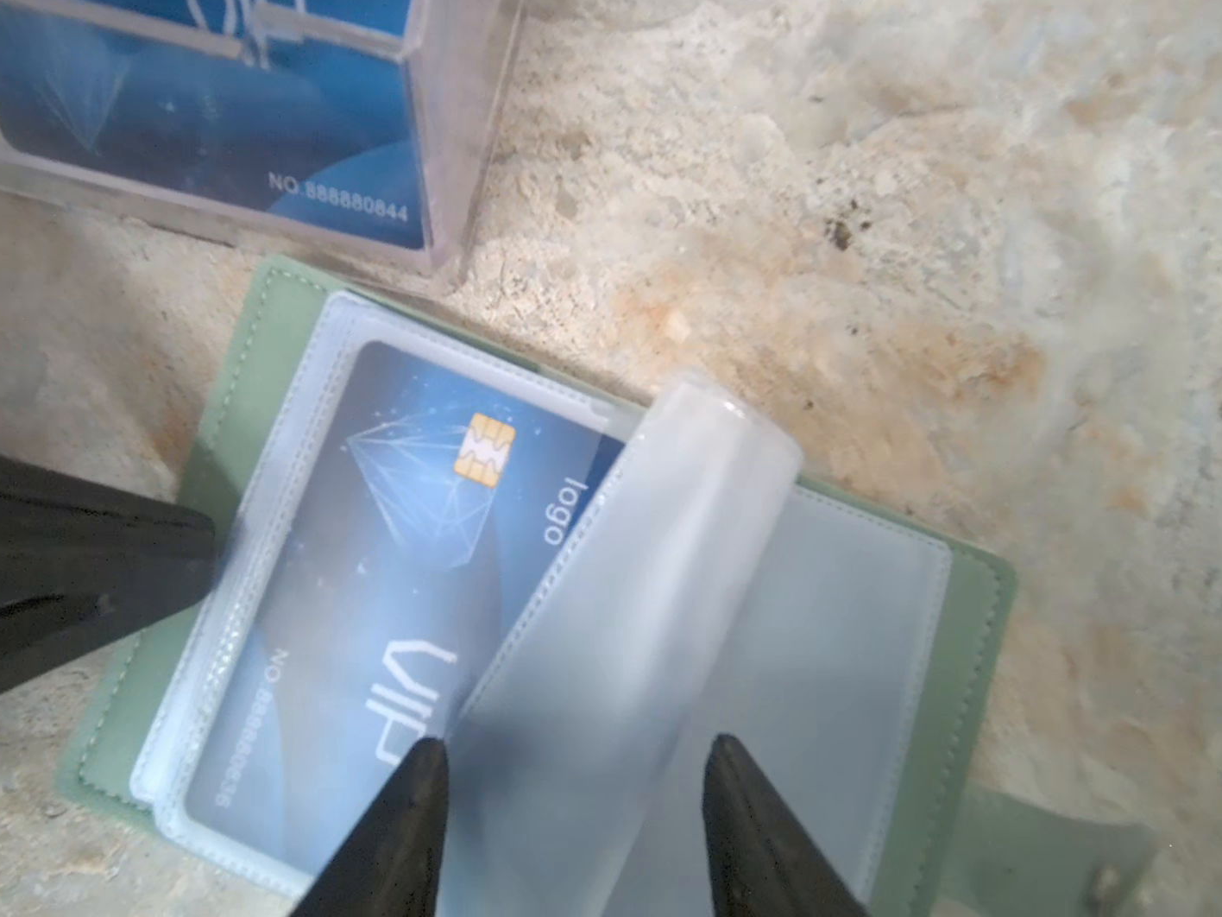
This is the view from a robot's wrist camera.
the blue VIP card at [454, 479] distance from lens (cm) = 10.7
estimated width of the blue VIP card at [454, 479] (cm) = 4.2
